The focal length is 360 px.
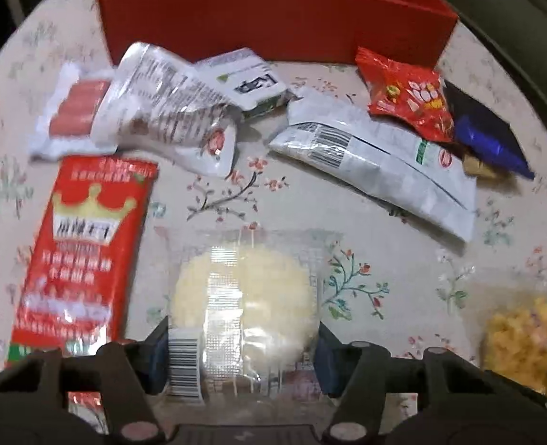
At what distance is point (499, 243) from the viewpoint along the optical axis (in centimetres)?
21.1

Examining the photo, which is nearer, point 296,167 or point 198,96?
point 198,96

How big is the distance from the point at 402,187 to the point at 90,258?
0.567 ft

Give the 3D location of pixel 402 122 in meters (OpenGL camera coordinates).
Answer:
(0.088, 0.067, -0.223)

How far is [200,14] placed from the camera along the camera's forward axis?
213 millimetres

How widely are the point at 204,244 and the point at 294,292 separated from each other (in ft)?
0.14

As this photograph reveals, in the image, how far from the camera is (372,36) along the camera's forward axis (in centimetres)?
25.2

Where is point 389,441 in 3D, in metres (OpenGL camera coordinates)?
(0.022, -0.039, -0.053)

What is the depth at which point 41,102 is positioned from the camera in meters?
0.22

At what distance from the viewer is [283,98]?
22.7 centimetres

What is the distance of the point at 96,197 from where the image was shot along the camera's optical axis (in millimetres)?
175

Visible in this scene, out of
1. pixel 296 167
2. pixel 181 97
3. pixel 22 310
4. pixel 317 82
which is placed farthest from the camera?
pixel 317 82

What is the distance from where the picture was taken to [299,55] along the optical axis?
26.2 cm

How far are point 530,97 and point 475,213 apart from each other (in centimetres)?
33.4

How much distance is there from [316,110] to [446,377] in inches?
7.01

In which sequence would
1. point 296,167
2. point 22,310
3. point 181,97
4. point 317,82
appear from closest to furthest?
1. point 22,310
2. point 181,97
3. point 296,167
4. point 317,82

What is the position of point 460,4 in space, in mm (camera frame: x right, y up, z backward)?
(320, 365, -451)

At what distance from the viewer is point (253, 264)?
13.8 cm

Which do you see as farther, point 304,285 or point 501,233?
point 501,233

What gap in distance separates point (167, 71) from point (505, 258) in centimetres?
24.8

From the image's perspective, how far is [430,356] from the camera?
0.09m

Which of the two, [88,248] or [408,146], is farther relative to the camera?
[408,146]

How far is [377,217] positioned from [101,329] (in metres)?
0.16
